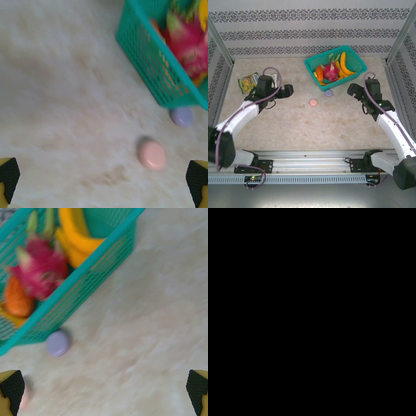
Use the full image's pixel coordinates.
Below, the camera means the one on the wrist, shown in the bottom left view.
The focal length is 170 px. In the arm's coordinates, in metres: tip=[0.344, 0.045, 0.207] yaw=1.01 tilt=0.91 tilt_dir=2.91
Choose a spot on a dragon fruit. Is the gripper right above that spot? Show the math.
Dragon fruit: at (39, 273)
Where the gripper would land: (154, 381)
Error right in the picture ≈ -0.162 m
Error up in the picture ≈ 0.178 m
Picture right, in the arm's axes = (cos(yaw), sin(yaw)) = (cos(1.01), sin(1.01)) = (0.532, 0.847)
Picture up, in the arm's axes = (-sin(yaw), cos(yaw)) = (-0.847, 0.532)
Move = error right × picture right + error up × picture up = -0.162 × (0.532, 0.847) + 0.178 × (-0.847, 0.532) = (-0.237, -0.043) m
Goal = tip + move = (0.344, 0.045) + (-0.237, -0.043) = (0.107, 0.002) m
Length of the move = √((-0.237)² + (-0.043)²) = 0.241 m
Lined up (within 0.02 m)? 0.241 ≥ 0.02, so no
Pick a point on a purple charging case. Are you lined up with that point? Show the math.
Purple charging case: at (57, 342)
Where the gripper would land: (154, 381)
Error right in the picture ≈ -0.166 m
Error up in the picture ≈ 0.071 m
Picture right, in the arm's axes = (cos(yaw), sin(yaw)) = (cos(1.01), sin(1.01)) = (0.532, 0.847)
Picture up, in the arm's axes = (-sin(yaw), cos(yaw)) = (-0.847, 0.532)
Move = error right × picture right + error up × picture up = -0.166 × (0.532, 0.847) + 0.071 × (-0.847, 0.532) = (-0.148, -0.103) m
Goal = tip + move = (0.344, 0.045) + (-0.148, -0.103) = (0.196, -0.058) m
Length of the move = √((-0.148)² + (-0.103)²) = 0.180 m
Lined up (within 0.02 m)? 0.180 ≥ 0.02, so no
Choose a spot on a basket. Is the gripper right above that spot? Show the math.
Basket: at (79, 295)
Where the gripper would land: (154, 381)
Error right in the picture ≈ -0.110 m
Error up in the picture ≈ 0.147 m
Picture right, in the arm's axes = (cos(yaw), sin(yaw)) = (cos(1.01), sin(1.01)) = (0.532, 0.847)
Picture up, in the arm's axes = (-sin(yaw), cos(yaw)) = (-0.847, 0.532)
Move = error right × picture right + error up × picture up = -0.110 × (0.532, 0.847) + 0.147 × (-0.847, 0.532) = (-0.183, -0.015) m
Goal = tip + move = (0.344, 0.045) + (-0.183, -0.015) = (0.161, 0.030) m
Length of the move = √((-0.183)² + (-0.015)²) = 0.184 m
Lined up (within 0.02 m)? 0.184 ≥ 0.02, so no
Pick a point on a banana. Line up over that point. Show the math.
Banana: at (74, 234)
Where the gripper would land: (154, 381)
Error right in the picture ≈ -0.113 m
Error up in the picture ≈ 0.272 m
Picture right, in the arm's axes = (cos(yaw), sin(yaw)) = (cos(1.01), sin(1.01)) = (0.532, 0.847)
Picture up, in the arm's axes = (-sin(yaw), cos(yaw)) = (-0.847, 0.532)
Move = error right × picture right + error up × picture up = -0.113 × (0.532, 0.847) + 0.272 × (-0.847, 0.532) = (-0.290, 0.049) m
Goal = tip + move = (0.344, 0.045) + (-0.290, 0.049) = (0.054, 0.094) m
Length of the move = √((-0.290)² + 0.049²) = 0.294 m
Lined up to begin with (within 0.02 m)? 0.294 ≥ 0.02, so no
